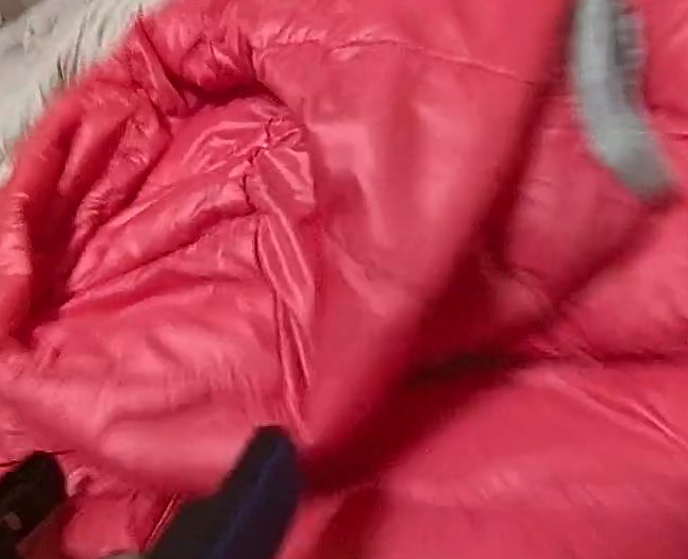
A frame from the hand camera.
### please estimate depth for the spot at (438, 329)
[mm]
132 mm

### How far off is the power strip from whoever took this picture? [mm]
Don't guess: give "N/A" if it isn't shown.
N/A

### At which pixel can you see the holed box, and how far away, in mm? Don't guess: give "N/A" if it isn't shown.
N/A

### At which pixel can you see a grey strip, and how far away, in mm? Don't guess: give "N/A" if it isn't shown.
(609, 92), 132 mm

